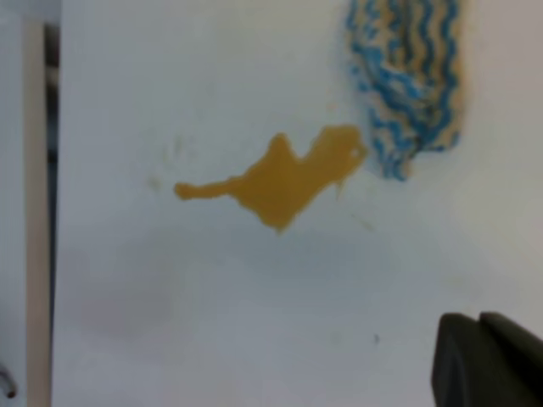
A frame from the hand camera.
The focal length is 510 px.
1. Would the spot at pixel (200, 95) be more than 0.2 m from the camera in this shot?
yes
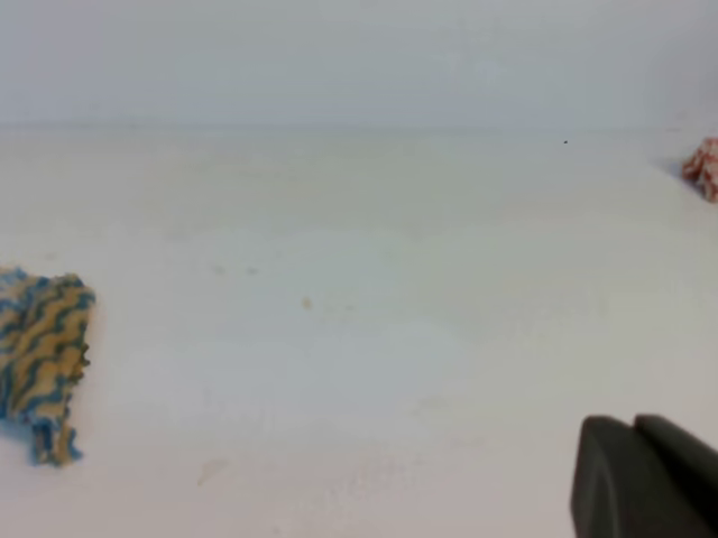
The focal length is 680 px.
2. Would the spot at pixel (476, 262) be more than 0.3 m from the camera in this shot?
yes
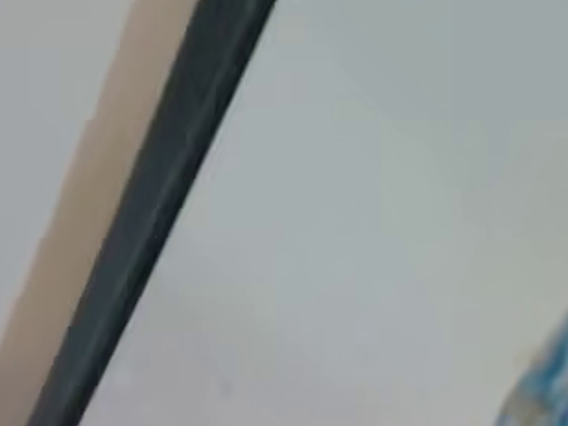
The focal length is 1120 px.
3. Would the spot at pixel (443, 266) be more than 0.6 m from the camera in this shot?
no
